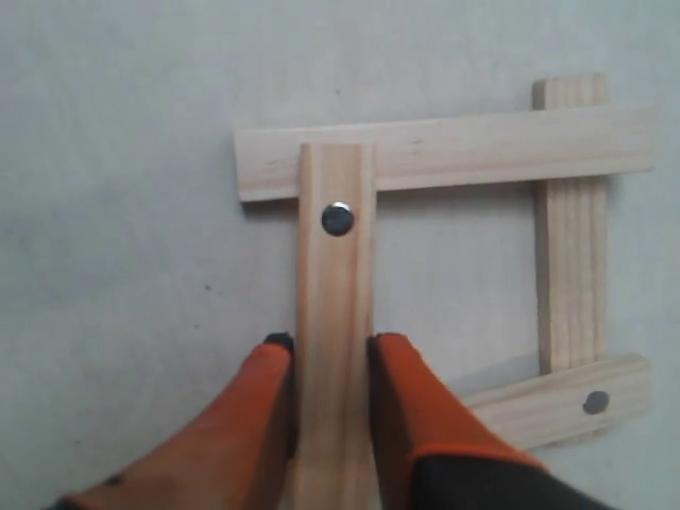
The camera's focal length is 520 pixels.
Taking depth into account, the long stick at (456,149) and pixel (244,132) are 52 mm apart.
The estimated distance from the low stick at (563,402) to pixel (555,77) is 91 mm.
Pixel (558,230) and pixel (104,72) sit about 124 mm from each other.
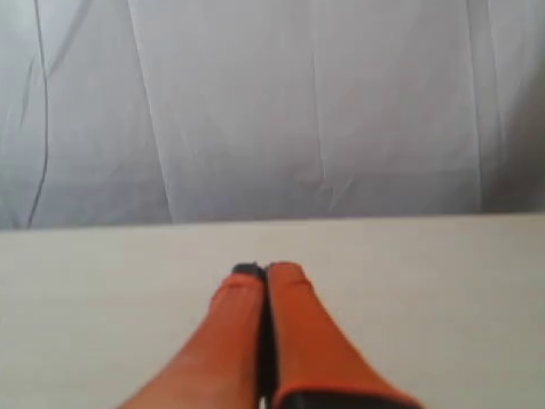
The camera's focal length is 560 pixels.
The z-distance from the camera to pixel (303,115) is 788 mm.
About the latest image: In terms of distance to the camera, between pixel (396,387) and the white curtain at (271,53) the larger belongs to the white curtain at (271,53).
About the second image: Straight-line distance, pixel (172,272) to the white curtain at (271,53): 318 mm.
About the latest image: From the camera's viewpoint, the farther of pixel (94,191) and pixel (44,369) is pixel (94,191).
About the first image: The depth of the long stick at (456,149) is 129 mm.
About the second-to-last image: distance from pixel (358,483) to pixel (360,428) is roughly 13 mm
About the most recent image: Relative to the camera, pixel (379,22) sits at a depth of 712 mm.
